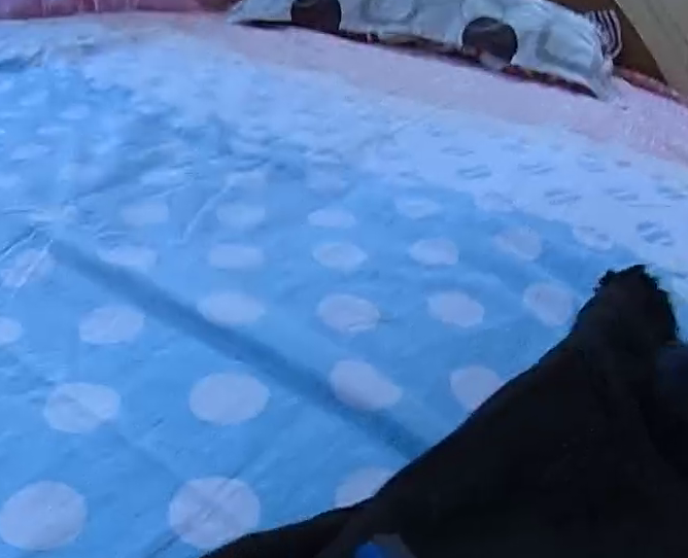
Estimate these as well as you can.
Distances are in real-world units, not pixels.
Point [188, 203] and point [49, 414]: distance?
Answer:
approx. 19.2 centimeters
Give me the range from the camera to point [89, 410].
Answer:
approx. 22.9 centimeters
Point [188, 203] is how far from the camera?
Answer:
approx. 38.6 centimeters
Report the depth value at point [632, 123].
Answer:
approx. 67.7 centimeters
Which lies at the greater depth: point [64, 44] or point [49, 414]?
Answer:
point [64, 44]
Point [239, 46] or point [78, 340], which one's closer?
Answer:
point [78, 340]
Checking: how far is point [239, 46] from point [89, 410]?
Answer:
approx. 68.1 centimeters
